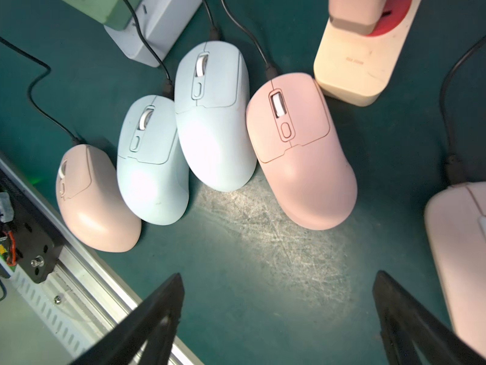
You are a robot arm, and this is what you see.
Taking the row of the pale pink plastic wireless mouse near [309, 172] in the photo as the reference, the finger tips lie below it.
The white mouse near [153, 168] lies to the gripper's left.
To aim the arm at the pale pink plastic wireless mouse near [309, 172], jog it 0.023m right and 0.028m up.
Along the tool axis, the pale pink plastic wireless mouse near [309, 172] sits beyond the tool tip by 0.060m.
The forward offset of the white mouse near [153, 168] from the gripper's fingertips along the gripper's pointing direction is 0.086m.
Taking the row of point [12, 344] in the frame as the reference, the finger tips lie above it.
